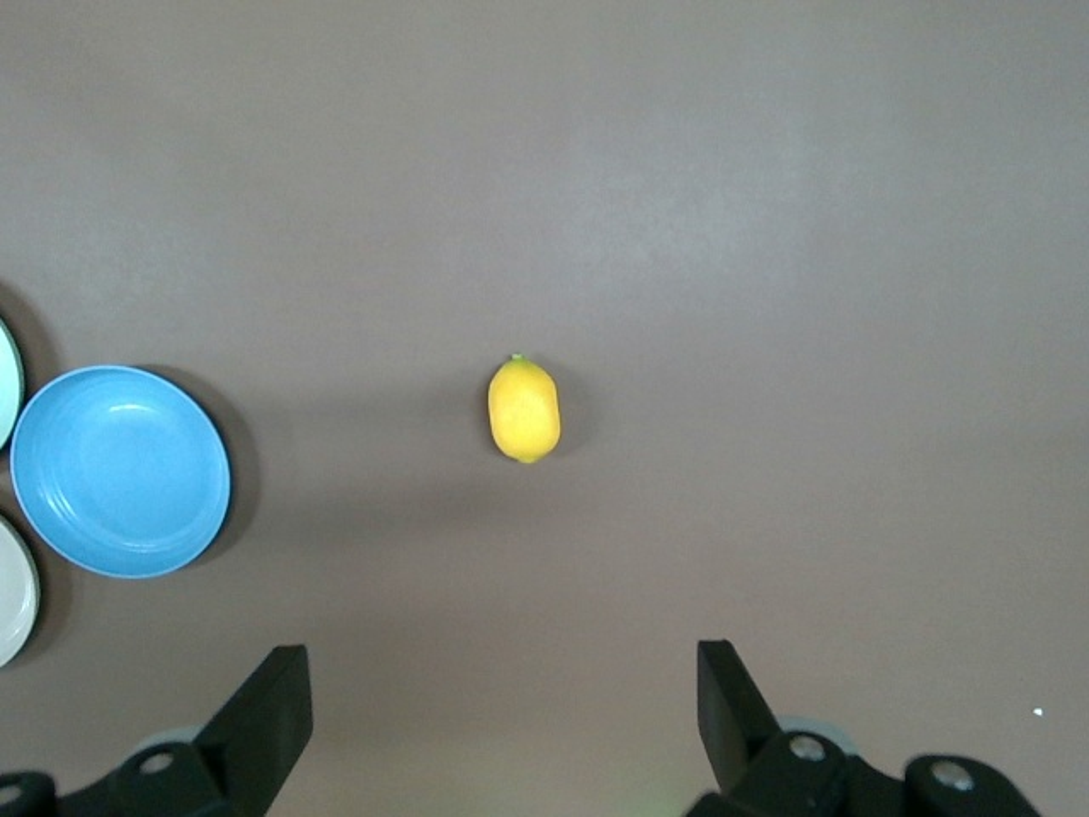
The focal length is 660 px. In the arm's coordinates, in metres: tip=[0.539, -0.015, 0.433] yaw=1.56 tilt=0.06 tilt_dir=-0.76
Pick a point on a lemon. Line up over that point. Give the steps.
Lemon: at (523, 404)
Where the gripper would land: (550, 409)
Gap right in the image ≈ -0.022 m
Gap up in the image ≈ 0.005 m
Image right, in the arm's axes = (cos(yaw), sin(yaw)) = (cos(1.56), sin(1.56)) = (0.011, 1.000)
Image up, in the arm's axes = (-sin(yaw), cos(yaw)) = (-1.000, 0.011)
Move = gap right × image right + gap up × image up = -0.022 × (0.011, 1.000) + 0.005 × (-1.000, 0.011) = (-0.005, -0.022) m
New position = tip + move = (0.539, -0.015) + (-0.005, -0.022) = (0.534, -0.037) m
Distance to move = √((-0.005)² + (-0.022)²) = 0.023 m
Already lined up (within 0.02 m)? 0.023 ≥ 0.02, so no
